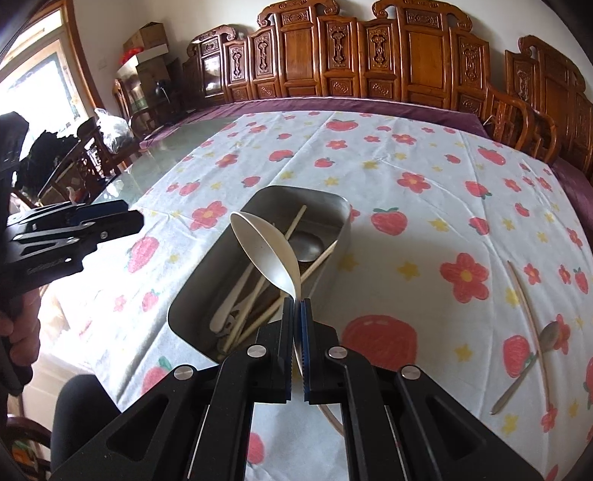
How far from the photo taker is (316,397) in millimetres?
64

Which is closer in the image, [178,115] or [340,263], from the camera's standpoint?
[340,263]

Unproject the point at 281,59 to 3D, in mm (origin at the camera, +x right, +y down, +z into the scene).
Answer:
(-90, -1087, 1088)

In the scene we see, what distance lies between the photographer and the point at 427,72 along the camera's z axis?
2.601 ft

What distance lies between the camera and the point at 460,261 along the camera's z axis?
23.1 centimetres

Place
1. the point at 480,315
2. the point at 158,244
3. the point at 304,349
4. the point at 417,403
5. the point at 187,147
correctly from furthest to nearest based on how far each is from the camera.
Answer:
the point at 187,147 → the point at 158,244 → the point at 480,315 → the point at 304,349 → the point at 417,403

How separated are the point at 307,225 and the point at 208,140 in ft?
1.614

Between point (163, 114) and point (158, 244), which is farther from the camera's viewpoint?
point (163, 114)

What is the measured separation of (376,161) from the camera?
1.271ft

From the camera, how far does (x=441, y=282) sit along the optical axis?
0.220 m

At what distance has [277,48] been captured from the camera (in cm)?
104.6

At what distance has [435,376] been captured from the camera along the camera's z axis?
0.159 metres

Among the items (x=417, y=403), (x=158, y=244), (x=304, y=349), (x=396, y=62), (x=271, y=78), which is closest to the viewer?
(x=417, y=403)

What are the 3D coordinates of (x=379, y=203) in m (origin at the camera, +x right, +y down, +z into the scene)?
(0.117, -0.053, 0.315)

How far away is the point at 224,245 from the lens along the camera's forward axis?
0.823ft

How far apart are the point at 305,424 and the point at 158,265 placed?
0.293 meters

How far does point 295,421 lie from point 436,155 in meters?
0.489

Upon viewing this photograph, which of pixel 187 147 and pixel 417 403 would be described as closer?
pixel 417 403

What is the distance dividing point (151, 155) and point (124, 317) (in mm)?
659

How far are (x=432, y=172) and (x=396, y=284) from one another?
243mm

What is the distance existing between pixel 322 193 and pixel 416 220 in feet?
0.440

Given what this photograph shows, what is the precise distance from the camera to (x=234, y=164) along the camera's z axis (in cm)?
46.4

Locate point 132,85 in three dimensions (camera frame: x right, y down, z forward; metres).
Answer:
(-1.317, -1.268, 1.205)
